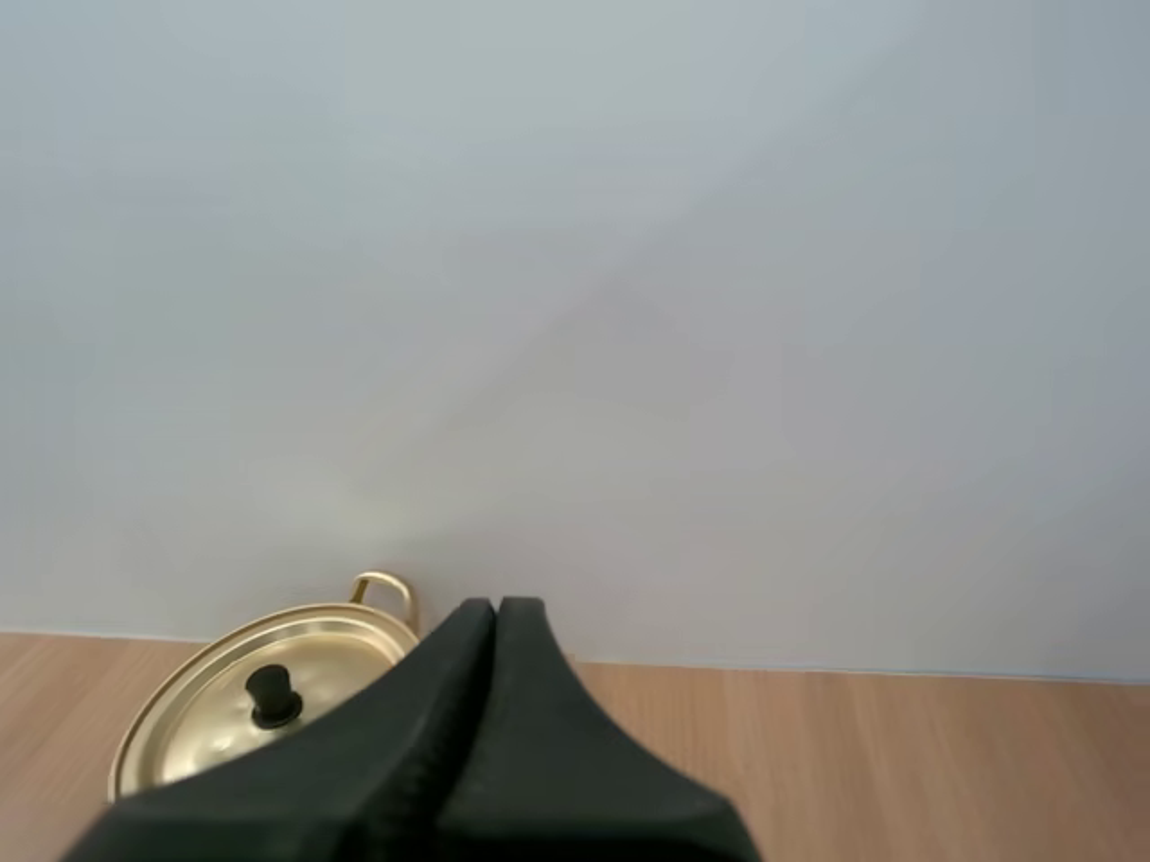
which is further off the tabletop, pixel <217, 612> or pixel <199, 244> pixel <199, 244>
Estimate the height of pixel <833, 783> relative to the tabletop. 0 mm
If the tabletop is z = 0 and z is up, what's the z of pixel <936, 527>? 125 mm
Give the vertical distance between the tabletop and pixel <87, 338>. 259 mm
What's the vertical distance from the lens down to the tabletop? 393 mm
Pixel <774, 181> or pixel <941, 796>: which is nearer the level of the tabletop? pixel <941, 796>
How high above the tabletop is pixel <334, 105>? 371 mm
